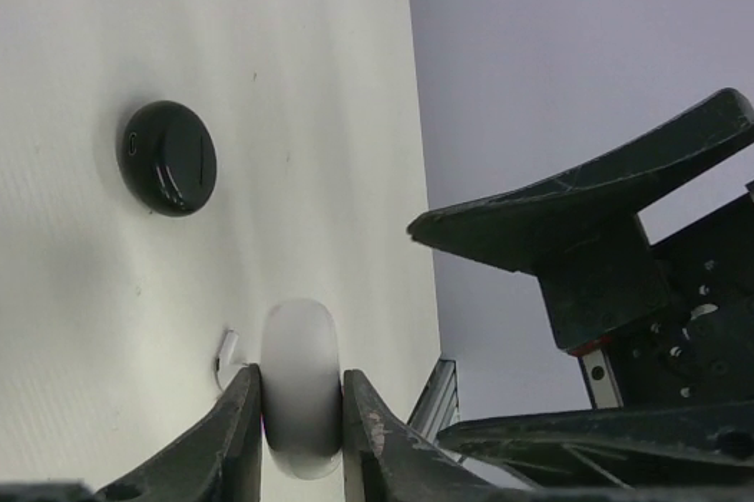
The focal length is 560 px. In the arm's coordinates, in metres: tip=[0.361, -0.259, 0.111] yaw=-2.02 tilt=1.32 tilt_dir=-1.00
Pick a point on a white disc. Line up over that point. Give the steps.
White disc: pixel (300, 369)
Going straight down, the gripper lands at: (38, 372)
Gap right in the image ~ -0.012 m, ignoring height (the point only appears right of the landing spot because of the viewpoint)
Gap up in the image ~ 0.002 m
Image right, in the arm's axes = (cos(yaw), sin(yaw)) = (cos(-2.02), sin(-2.02)) = (-0.434, -0.901)
Image up, in the arm's axes = (-sin(yaw), cos(yaw)) = (0.901, -0.434)
Move = gap right * image right + gap up * image up = -0.012 * (-0.434, -0.901) + 0.002 * (0.901, -0.434) = (0.007, 0.010) m
Goal = tip + move = (0.361, -0.259) + (0.007, 0.010) = (0.368, -0.249) m
Distance to move = sqrt(0.007**2 + 0.010**2) = 0.012 m
Lined up to begin with (within 0.02 m)? 0.012 < 0.02, so yes
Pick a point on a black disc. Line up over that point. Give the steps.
Black disc: pixel (166, 155)
Going straight down, the gripper lands at: (38, 372)
Gap right in the image ~ 0.040 m
Gap up in the image ~ 0.087 m
Image right, in the arm's axes = (cos(yaw), sin(yaw)) = (cos(-2.02), sin(-2.02)) = (-0.434, -0.901)
Image up, in the arm's axes = (-sin(yaw), cos(yaw)) = (0.901, -0.434)
Move = gap right * image right + gap up * image up = 0.040 * (-0.434, -0.901) + 0.087 * (0.901, -0.434) = (0.061, -0.074) m
Goal = tip + move = (0.361, -0.259) + (0.061, -0.074) = (0.422, -0.333) m
Distance to move = sqrt(0.061**2 + (-0.074)**2) = 0.096 m
Lined up to begin with (within 0.02 m)? 0.096 >= 0.02, so no
